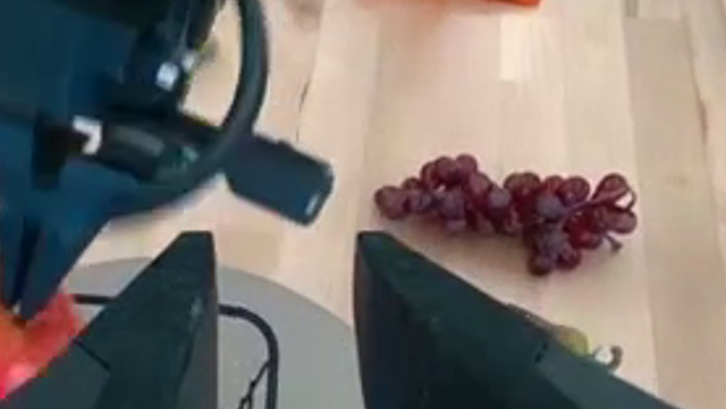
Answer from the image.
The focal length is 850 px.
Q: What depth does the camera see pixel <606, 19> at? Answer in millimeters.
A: Looks like 726 mm.
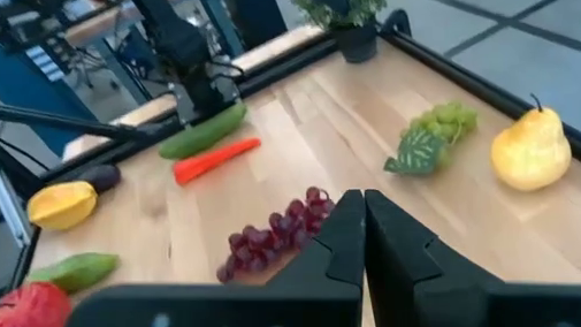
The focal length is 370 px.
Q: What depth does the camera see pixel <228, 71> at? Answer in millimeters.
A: Looks like 791 mm.
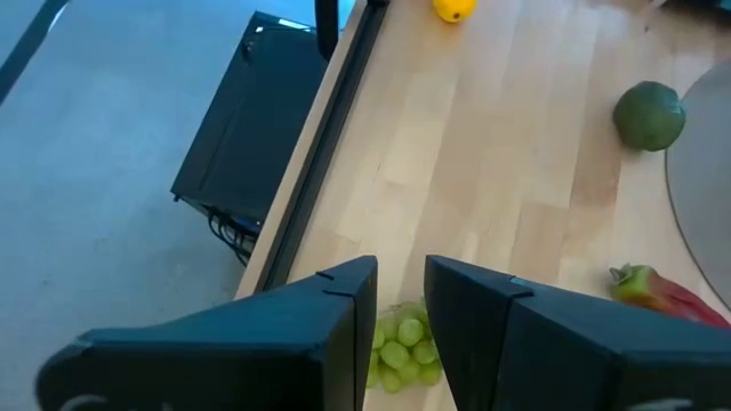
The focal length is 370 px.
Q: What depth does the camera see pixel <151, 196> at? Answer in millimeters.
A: Looks like 1190 mm.
